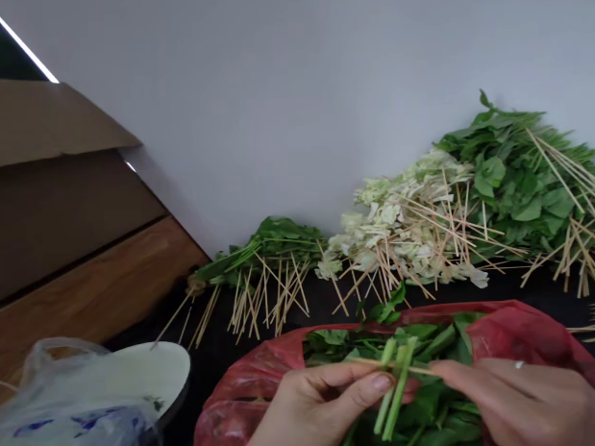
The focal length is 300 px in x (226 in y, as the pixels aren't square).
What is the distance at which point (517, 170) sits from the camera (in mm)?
434

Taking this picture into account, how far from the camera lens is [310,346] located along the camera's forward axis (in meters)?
0.304

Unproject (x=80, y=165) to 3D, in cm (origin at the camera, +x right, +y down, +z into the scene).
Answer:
(-35.9, -11.9, 63.5)

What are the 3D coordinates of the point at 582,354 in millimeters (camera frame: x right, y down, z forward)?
(230, 138, 182)

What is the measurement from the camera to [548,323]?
211 millimetres

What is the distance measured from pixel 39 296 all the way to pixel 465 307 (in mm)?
589

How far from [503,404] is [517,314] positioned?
0.130 metres

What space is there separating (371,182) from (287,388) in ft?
1.508

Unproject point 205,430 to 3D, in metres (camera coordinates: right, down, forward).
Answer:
(-0.079, 0.230, 0.237)

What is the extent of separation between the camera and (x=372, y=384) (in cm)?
16.9

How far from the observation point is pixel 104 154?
699 millimetres

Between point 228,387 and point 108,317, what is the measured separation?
378 mm

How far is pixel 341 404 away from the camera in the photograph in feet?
0.548

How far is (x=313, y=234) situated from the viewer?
62.7 cm

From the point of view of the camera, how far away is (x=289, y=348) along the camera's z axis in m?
0.285

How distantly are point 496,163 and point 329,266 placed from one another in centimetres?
36.7

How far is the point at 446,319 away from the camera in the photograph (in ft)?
0.988

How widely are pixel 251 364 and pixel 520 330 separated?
26.3 centimetres
